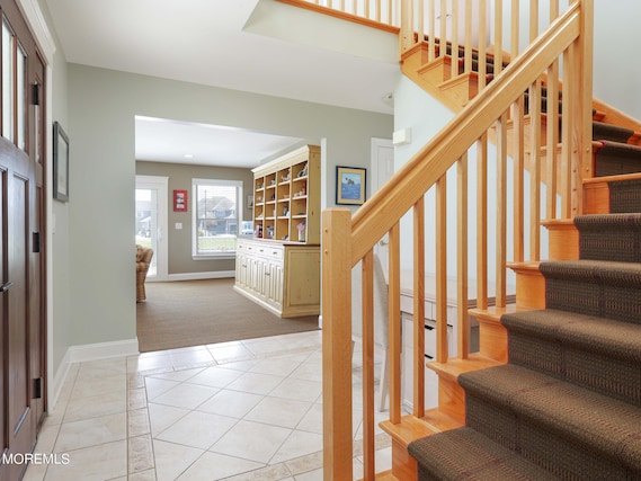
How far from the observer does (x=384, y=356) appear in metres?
2.40

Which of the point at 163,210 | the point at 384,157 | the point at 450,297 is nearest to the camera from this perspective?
the point at 450,297

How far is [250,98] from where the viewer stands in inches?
146

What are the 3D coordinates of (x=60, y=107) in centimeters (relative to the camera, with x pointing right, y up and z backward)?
(-179, 91, -269)

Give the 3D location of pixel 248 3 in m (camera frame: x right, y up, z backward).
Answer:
(-0.43, 1.40, -2.33)

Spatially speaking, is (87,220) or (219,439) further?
(87,220)

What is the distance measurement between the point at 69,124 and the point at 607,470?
144 inches

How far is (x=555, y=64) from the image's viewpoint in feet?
5.74

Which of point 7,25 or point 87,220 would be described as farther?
point 87,220

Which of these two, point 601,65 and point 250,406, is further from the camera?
point 601,65

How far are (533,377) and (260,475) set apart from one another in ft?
3.91

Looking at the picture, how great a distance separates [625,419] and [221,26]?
109 inches

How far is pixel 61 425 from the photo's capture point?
2.12 m

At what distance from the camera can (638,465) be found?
885mm

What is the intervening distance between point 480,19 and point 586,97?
3.36 feet

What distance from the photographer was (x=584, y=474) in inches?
40.6

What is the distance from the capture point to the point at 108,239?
127 inches

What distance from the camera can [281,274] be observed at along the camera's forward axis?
4876 mm

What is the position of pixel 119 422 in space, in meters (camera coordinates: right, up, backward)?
(-1.11, -1.01, -2.17)

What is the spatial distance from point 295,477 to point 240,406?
779 mm

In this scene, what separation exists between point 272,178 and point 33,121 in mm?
4793

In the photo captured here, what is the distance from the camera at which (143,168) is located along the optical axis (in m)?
7.67

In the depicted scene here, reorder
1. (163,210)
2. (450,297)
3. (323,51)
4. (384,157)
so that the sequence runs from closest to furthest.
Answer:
1. (450,297)
2. (323,51)
3. (384,157)
4. (163,210)
